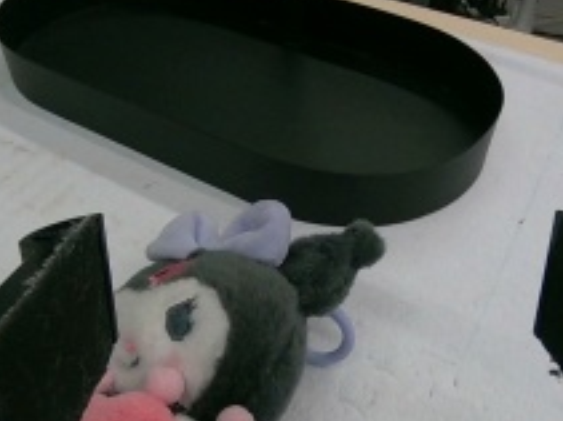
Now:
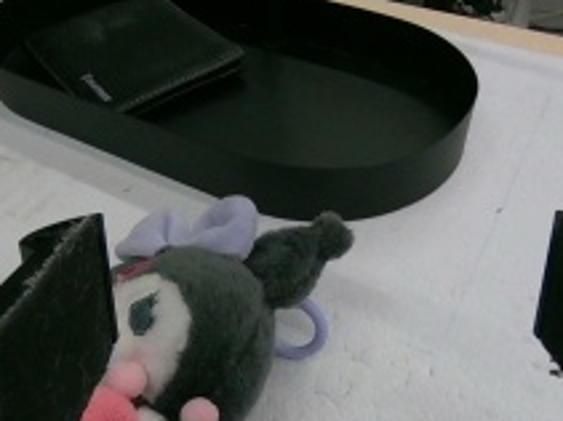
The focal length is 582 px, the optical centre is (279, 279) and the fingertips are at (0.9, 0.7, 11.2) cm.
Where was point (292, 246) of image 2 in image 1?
[326, 253]
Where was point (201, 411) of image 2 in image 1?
[237, 419]
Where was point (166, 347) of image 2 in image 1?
[204, 354]
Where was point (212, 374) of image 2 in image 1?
[248, 382]
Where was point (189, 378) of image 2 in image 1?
[225, 385]
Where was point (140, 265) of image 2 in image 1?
[172, 267]
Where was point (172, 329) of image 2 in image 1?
[210, 335]
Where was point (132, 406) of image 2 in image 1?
[170, 413]
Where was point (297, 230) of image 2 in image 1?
[330, 237]
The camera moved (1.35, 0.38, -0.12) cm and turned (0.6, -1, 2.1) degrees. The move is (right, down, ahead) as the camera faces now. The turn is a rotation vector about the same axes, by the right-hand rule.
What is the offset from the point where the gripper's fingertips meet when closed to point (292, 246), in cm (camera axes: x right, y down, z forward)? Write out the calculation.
Match in image 1: (326, 253)
Lens distortion: small
Without the rotation = (326, 253) rotated by (-0.6, 1, -2.1) degrees = (335, 257)
Disparity in x = 335 − 292 = 43 px
Pixels from centre = 335 − 279 = 56 px
Depth = (focal length × move right − pixels from centre × move ahead) ÷ disparity = (582 × 1.35 − 56 × (-0.12)) ÷ 43 = (785.7 − (-6.72)) ÷ 43 = 792.42 ÷ 43 = 18.4 cm
Right of the camera = (x − centre x) × depth ÷ focal length = (292 − 279) × 18.4 ÷ 582 = 0.4 cm
Down from the camera = (y − centre y) × depth ÷ focal length = (246 − 279) × 18.4 ÷ 582 = -1.0 cm
Offset = (right, down, depth) − fingertips = (0.4, -1.0, 18.4) − (0.9, 0.7, 11.2) = (-0.5, -1.7, 7.2) cm
Between the fingers? no
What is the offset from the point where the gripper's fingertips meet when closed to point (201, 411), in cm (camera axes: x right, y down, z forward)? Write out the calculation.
Match in image 1: (237, 419)
Lens distortion: small
Without the rotation = (237, 419) rotated by (-0.6, 1, -2.1) degrees = (252, 427)
Disparity in x = 252 − 201 = 51 px
Pixels from centre = 252 − 279 = -27 px
Depth = (focal length × move right − pixels from centre × move ahead) ÷ disparity = (582 × 1.35 − (-27) × (-0.12)) ÷ 51 = (785.7 − 3.24) ÷ 51 = 782.46 ÷ 51 = 15.3 cm
Right of the camera = (x − centre x) × depth ÷ focal length = (201 − 279) × 15.3 ÷ 582 = -2.1 cm
Down from the camera = (y − centre y) × depth ÷ focal length = (411 − 279) × 15.3 ÷ 582 = 3.5 cm
Offset = (right, down, depth) − fingertips = (-2.1, 3.5, 15.3) − (0.9, 0.7, 11.2) = (-3.0, 2.8, 4.1) cm
Between the fingers? no
